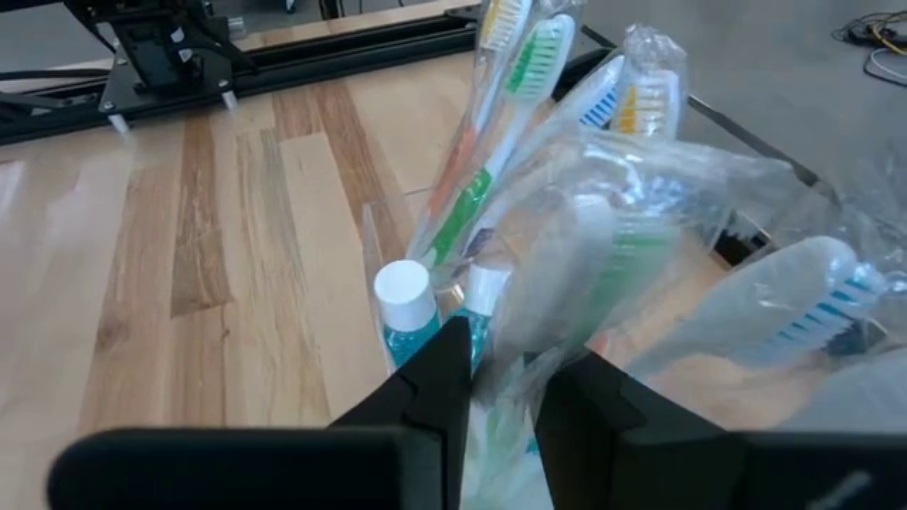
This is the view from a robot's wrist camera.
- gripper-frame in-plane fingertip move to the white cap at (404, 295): 3.0 centimetres to the left, 2.2 centimetres down
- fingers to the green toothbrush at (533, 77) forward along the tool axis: 8.0 centimetres
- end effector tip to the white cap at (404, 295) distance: 7.7 centimetres
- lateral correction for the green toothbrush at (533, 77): right
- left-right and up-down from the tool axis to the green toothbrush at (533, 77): 1.8 centimetres to the right, 5.8 centimetres up
